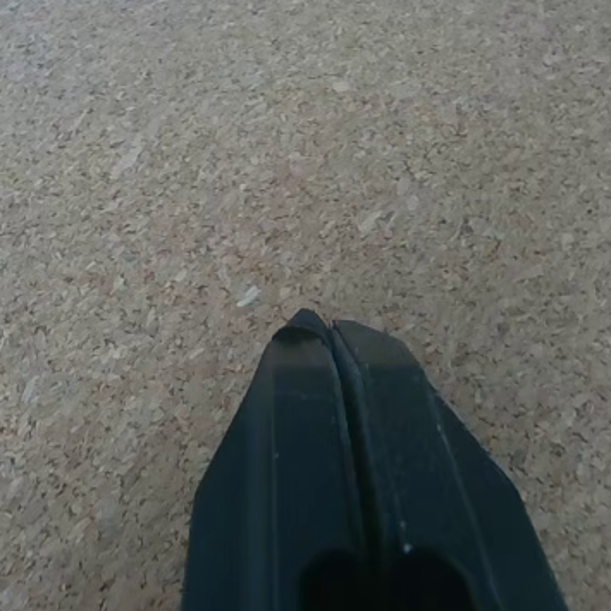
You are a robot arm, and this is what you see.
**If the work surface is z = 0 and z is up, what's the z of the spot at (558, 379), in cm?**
0.0

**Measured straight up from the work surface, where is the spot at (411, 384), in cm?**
2.0

